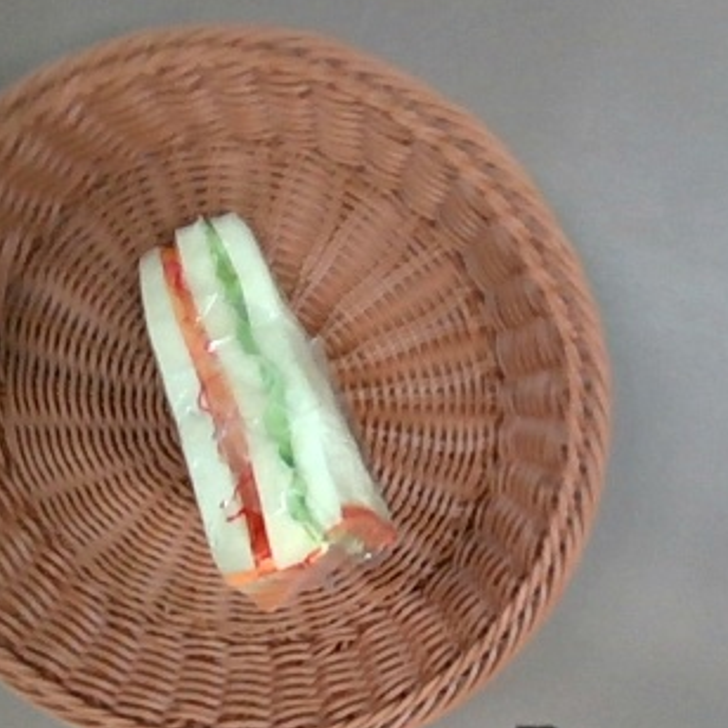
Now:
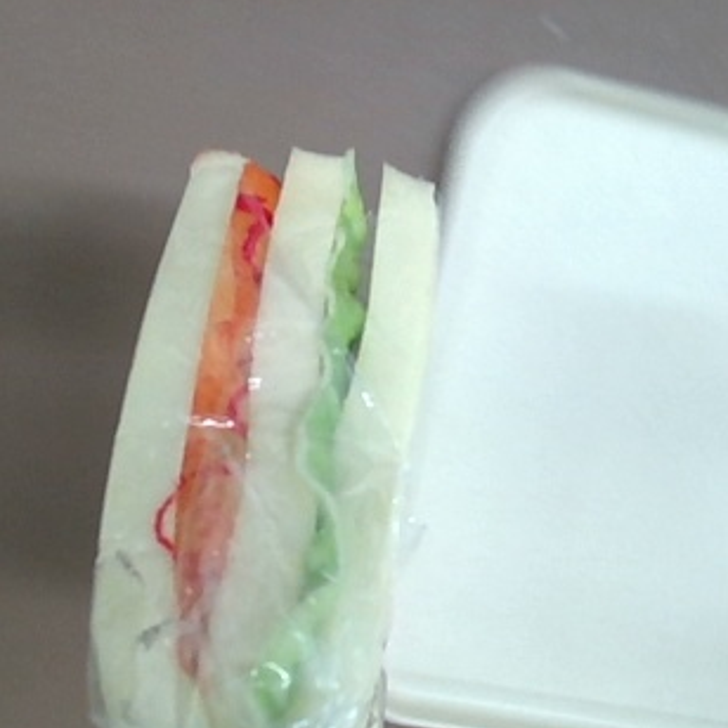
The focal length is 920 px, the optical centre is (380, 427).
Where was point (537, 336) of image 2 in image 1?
out of view
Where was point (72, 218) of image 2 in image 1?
out of view
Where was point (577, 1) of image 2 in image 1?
out of view
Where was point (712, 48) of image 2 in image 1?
out of view
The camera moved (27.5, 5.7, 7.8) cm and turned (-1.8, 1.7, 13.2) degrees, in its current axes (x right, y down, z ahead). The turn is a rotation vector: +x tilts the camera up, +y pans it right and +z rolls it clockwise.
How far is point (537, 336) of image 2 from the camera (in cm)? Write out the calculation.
In image 1: out of view, so can't triangulate
Depth by eye ≈ 36.1 cm
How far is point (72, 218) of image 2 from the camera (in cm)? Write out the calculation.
In image 1: out of view, so can't triangulate
Depth by eye ≈ 34.0 cm
